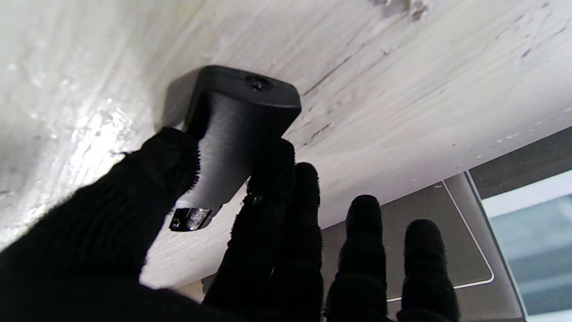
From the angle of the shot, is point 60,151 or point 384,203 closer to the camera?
point 60,151

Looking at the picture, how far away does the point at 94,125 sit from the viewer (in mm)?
88

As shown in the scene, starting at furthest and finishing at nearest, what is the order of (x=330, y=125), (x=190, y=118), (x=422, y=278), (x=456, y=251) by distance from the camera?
(x=456, y=251), (x=330, y=125), (x=422, y=278), (x=190, y=118)

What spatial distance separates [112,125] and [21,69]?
0.097 ft

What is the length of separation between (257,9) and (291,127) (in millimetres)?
64

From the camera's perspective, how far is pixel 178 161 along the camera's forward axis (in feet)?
0.251

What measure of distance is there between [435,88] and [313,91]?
7.1cm

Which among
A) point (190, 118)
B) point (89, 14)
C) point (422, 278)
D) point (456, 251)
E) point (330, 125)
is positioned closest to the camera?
point (89, 14)

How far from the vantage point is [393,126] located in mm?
162

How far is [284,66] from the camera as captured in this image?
9.1cm

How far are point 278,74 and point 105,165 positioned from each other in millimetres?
84

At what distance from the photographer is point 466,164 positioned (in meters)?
0.326

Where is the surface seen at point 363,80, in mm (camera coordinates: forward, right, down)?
(110, 33, -34)

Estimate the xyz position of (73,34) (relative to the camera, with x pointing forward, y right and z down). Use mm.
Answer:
(60, -51, -30)

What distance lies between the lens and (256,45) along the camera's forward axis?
0.079 meters

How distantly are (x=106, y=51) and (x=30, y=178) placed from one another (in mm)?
77

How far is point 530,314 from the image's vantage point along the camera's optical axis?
0.331 meters

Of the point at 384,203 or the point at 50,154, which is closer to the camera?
the point at 50,154

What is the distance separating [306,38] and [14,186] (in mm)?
131

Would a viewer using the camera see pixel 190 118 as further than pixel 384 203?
No

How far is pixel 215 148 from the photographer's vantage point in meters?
0.100

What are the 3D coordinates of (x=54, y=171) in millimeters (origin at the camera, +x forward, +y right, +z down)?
(103, -95, 4)

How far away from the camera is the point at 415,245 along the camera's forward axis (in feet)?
0.420
